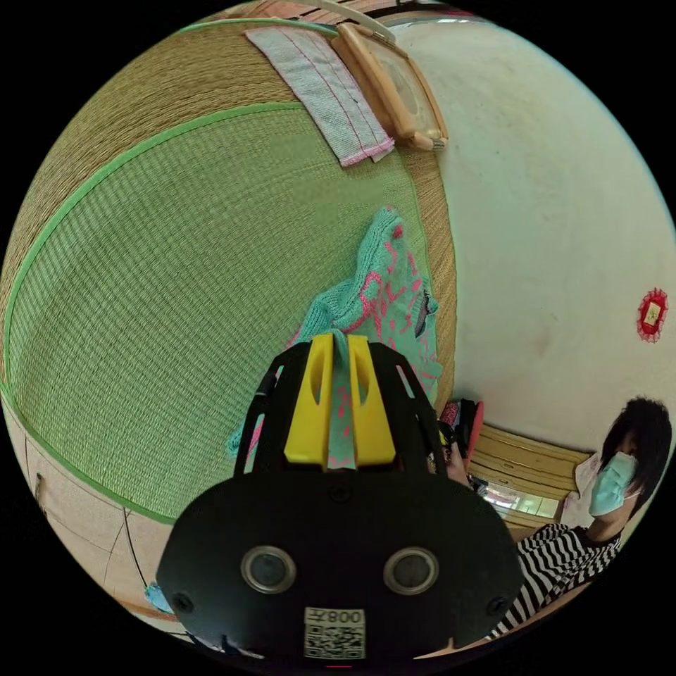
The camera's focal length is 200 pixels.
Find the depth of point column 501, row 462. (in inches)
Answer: 47.4 inches
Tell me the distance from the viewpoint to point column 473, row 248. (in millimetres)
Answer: 592 millimetres
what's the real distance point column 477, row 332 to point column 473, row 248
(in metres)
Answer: 0.452 metres
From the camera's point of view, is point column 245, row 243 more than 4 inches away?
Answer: yep
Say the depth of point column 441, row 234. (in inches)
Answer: 20.6 inches
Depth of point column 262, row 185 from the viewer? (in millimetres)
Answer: 142 millimetres
